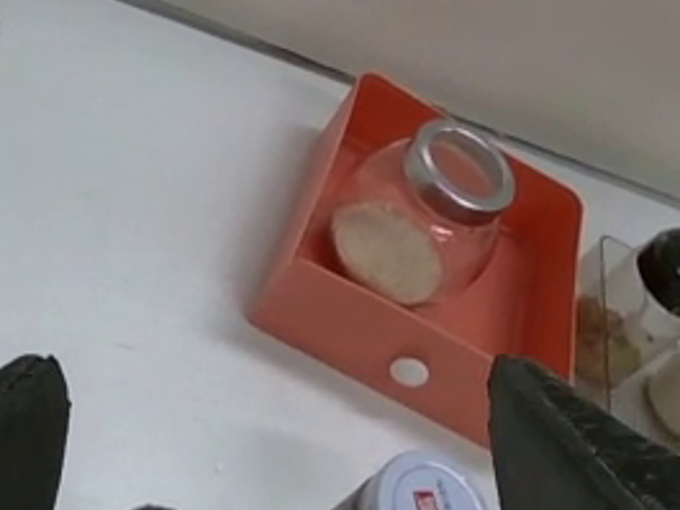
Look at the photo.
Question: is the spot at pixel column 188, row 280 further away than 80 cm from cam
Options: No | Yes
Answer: No

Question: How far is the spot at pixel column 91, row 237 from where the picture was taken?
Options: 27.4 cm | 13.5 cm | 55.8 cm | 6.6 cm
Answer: 55.8 cm

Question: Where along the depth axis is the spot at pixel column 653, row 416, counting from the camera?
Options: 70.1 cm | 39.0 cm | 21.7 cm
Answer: 70.1 cm

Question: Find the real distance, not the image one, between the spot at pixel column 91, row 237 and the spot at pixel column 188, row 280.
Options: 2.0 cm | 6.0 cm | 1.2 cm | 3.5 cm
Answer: 6.0 cm

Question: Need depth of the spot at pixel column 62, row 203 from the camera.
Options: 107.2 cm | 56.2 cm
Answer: 56.2 cm

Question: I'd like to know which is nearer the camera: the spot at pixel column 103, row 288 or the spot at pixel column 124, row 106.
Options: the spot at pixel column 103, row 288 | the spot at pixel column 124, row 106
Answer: the spot at pixel column 103, row 288

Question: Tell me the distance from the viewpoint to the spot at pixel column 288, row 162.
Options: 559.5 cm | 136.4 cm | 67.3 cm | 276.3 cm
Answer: 67.3 cm

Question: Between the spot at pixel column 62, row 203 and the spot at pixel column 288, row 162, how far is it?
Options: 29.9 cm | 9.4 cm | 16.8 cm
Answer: 16.8 cm

